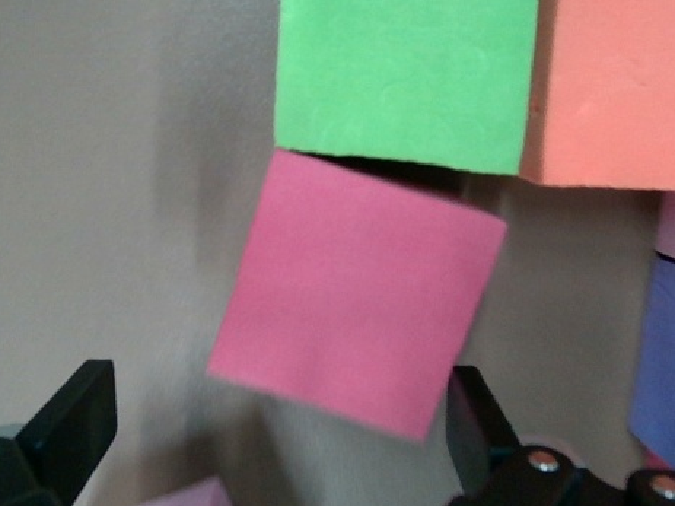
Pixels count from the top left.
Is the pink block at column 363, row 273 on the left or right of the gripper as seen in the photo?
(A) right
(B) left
A
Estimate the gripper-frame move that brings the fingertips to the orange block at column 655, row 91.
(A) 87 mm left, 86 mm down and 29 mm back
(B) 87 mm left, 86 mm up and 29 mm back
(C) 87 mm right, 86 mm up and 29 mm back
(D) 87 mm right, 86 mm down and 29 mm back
C
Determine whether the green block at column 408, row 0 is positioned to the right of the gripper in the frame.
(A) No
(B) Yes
B
